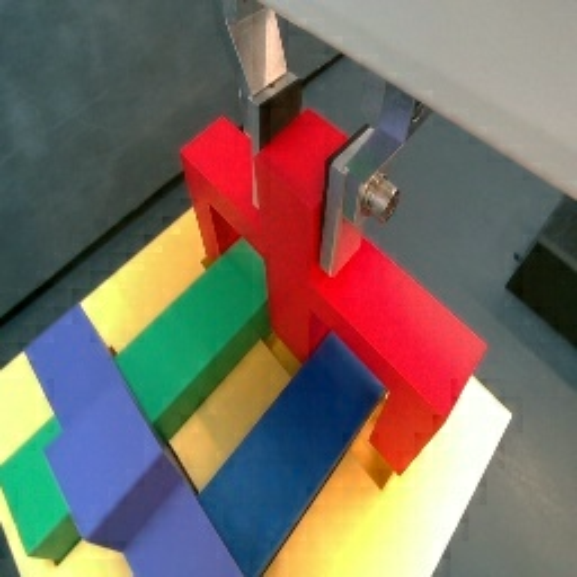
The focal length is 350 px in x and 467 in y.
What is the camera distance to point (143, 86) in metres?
0.321

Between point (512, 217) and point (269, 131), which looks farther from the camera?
point (512, 217)

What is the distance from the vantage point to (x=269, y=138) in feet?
0.434

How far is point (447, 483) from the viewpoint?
7.40 inches

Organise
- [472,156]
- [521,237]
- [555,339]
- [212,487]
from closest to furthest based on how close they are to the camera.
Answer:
[212,487]
[555,339]
[521,237]
[472,156]

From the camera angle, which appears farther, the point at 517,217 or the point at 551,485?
the point at 517,217

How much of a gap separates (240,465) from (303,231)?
0.297 feet

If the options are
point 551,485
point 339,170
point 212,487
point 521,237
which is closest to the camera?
point 339,170

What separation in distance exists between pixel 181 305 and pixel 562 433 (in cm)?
27.4

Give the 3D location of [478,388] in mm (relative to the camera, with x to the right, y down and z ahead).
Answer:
(118, 44, 210)

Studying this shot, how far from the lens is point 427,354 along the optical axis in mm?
131

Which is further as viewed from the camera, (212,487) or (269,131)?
(212,487)

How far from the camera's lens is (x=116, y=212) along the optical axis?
1.046 ft

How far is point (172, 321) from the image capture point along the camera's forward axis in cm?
19.8

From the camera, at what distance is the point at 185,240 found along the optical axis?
255mm

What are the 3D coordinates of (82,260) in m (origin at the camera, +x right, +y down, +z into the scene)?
(-0.178, -0.021, 0.314)

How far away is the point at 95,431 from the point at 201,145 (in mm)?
115

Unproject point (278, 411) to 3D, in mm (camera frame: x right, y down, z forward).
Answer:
(-2, 45, 178)

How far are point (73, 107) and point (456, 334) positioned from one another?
31.8cm

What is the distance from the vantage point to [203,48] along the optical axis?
0.348 m

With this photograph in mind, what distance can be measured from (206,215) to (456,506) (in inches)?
7.14

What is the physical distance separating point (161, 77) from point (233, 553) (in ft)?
1.012

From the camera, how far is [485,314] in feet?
0.964
